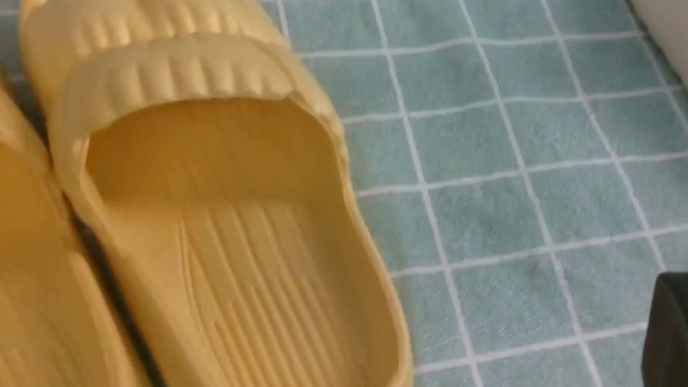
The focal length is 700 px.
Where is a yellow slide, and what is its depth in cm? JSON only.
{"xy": [198, 142], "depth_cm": 28.7}
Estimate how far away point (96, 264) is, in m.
0.25
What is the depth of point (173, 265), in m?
0.26
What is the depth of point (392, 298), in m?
0.26
